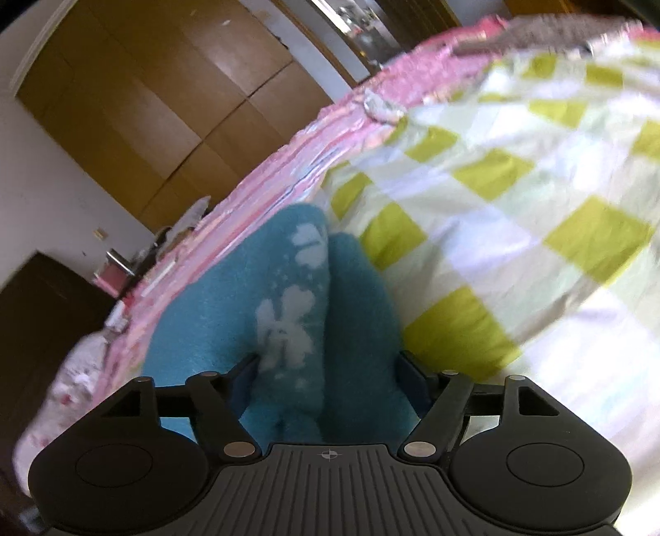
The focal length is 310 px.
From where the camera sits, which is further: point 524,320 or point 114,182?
point 114,182

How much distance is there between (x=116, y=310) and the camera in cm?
118.0

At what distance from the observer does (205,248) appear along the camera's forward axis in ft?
2.48

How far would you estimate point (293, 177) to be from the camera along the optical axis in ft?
1.97

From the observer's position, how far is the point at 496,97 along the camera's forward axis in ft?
0.91

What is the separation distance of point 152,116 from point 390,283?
2.29 metres

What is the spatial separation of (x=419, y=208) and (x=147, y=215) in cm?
244.6

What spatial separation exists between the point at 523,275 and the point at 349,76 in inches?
108.40

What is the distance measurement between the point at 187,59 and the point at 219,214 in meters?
1.54

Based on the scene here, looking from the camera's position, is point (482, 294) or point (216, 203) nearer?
point (482, 294)

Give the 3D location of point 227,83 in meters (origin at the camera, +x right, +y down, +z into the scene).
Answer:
(-0.690, -1.367, 1.673)

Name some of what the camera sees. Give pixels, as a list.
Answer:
- teal garment [289, 297]

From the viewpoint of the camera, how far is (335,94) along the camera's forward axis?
1.98 m

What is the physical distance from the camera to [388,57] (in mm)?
3872

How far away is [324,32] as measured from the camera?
269.7 centimetres

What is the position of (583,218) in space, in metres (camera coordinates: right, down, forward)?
(0.151, -0.040, 0.134)

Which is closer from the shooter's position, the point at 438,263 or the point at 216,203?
the point at 438,263

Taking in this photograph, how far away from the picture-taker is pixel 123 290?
1.37 metres
